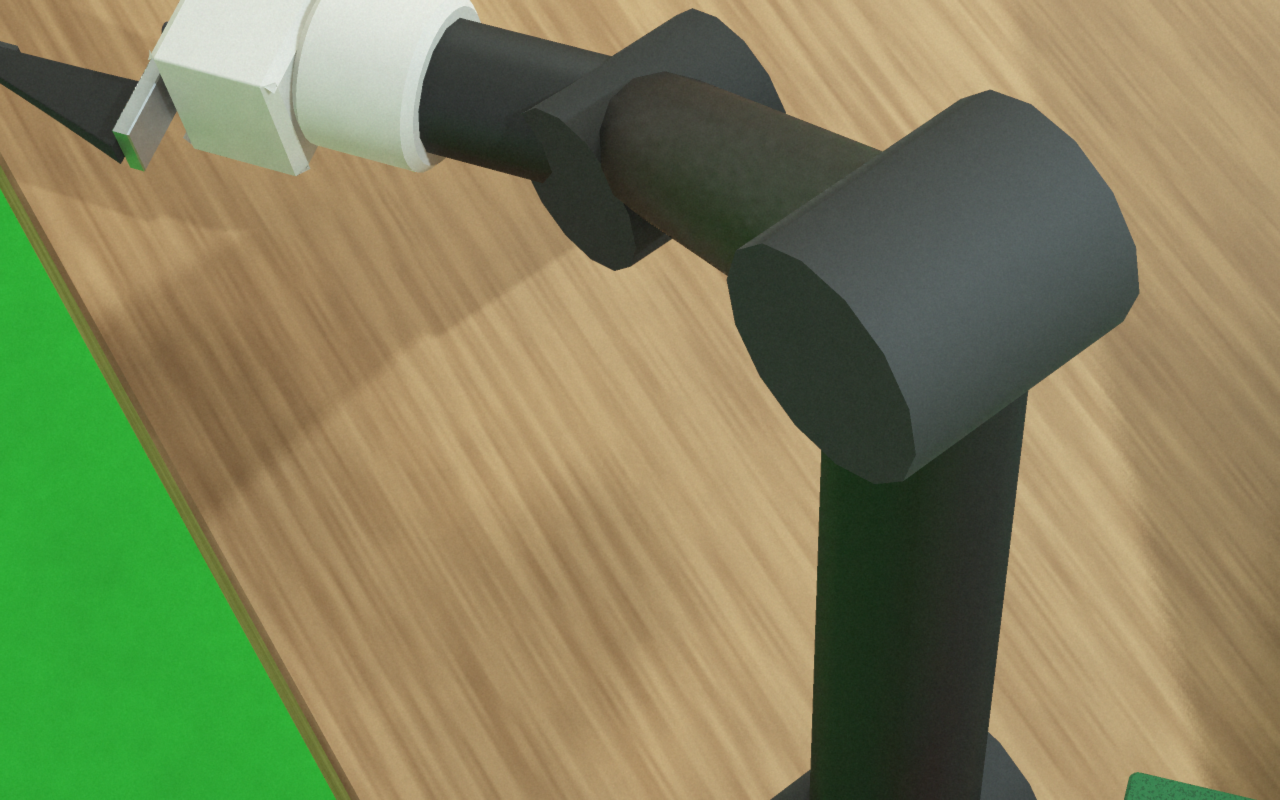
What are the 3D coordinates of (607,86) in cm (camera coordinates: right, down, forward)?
(-1.0, -9.5, 100.3)

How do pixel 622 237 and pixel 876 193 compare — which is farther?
pixel 622 237

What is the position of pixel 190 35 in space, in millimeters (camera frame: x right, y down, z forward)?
(-141, -114, 1039)

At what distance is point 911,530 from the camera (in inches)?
28.33

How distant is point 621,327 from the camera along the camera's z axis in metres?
1.11

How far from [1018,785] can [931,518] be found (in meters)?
0.17

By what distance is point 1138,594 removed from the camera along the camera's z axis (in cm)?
104.7

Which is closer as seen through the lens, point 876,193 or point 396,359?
point 876,193

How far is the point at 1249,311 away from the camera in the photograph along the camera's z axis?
1.11 meters

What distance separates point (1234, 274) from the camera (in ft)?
3.68

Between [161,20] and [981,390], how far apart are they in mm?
603

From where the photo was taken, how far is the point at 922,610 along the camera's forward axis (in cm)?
74.5

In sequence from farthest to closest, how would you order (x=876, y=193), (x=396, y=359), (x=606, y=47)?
(x=606, y=47) → (x=396, y=359) → (x=876, y=193)

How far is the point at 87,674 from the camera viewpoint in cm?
199.7

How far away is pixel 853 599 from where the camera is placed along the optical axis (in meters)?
0.75

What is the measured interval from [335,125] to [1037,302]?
0.42 m

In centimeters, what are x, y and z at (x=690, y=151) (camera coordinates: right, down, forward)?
(1.3, -6.4, 85.8)

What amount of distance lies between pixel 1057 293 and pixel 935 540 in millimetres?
79

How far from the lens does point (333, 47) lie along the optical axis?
1.03 m

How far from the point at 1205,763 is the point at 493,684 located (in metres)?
0.22

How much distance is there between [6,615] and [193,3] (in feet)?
3.41

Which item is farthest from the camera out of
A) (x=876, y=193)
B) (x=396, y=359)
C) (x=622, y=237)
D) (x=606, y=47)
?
(x=606, y=47)
